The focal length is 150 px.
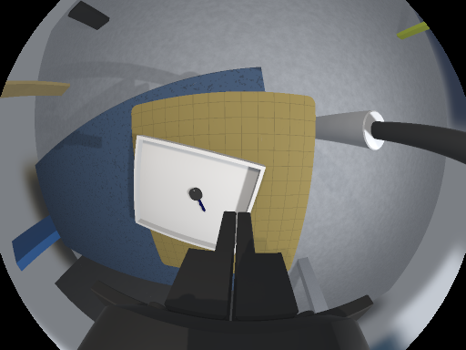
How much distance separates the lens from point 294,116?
0.827ft

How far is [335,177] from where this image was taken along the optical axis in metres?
1.122

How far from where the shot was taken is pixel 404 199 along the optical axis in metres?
1.116

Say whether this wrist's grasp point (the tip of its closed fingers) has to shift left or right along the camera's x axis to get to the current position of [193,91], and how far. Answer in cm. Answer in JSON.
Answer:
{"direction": "left", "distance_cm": 7.7}

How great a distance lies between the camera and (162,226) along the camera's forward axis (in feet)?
1.103

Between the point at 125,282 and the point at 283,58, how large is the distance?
5.913ft

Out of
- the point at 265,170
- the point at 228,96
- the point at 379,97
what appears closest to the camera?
the point at 228,96

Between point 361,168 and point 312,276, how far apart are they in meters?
1.139

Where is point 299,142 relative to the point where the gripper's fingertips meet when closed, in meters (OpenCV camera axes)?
(0.124, -0.095, 0.159)

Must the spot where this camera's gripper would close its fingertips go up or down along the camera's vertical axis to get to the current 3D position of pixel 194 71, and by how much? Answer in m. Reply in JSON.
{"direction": "up", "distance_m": 0.830}

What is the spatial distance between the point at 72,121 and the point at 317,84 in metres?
2.780

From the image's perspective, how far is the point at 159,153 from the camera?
285mm

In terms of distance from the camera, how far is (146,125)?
27.3 cm

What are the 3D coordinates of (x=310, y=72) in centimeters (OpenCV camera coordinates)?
(61.1, -80.4, 90.1)

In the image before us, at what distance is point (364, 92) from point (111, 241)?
77.65 inches

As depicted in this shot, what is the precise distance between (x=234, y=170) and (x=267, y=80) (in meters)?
0.990

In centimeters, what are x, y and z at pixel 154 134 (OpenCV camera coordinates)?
(-16.2, -8.3, 27.7)

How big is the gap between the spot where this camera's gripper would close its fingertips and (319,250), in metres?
1.751

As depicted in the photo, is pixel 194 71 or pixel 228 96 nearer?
pixel 228 96

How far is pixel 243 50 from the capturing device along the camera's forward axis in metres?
0.894

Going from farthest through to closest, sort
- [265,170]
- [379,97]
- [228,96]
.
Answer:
[379,97]
[265,170]
[228,96]

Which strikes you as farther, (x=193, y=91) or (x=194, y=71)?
(x=194, y=71)

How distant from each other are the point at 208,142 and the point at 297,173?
18.0 centimetres

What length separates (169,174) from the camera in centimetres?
29.6

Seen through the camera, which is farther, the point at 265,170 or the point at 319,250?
the point at 319,250

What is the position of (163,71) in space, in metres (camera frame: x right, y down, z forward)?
(-0.573, -0.851, 0.966)

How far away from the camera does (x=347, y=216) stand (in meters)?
1.222
